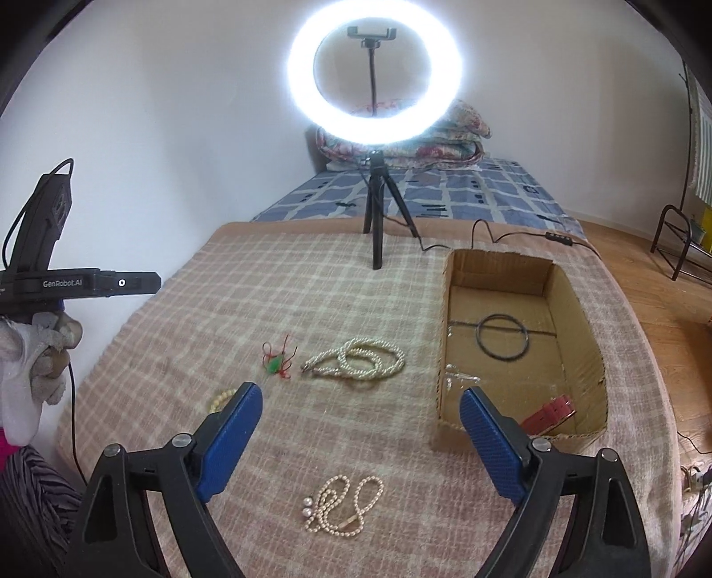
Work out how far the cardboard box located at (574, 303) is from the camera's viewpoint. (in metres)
around 0.261 m

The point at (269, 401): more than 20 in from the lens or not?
no

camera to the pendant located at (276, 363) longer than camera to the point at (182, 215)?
no

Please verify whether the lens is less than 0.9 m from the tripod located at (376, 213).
yes

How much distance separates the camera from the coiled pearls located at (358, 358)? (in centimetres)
around 32.3 cm

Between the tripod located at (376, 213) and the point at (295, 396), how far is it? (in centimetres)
around 32.3 cm

